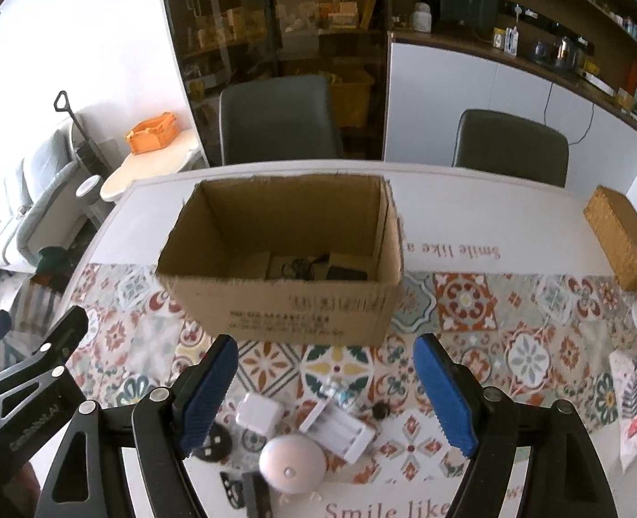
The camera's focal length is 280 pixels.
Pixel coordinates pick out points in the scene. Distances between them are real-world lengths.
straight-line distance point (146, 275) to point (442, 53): 1035 mm
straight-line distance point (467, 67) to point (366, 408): 1022 mm
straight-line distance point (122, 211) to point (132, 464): 570 mm
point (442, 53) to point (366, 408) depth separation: 382 mm
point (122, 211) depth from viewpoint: 567 mm
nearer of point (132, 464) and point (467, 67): Point (132, 464)
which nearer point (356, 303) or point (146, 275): Point (356, 303)
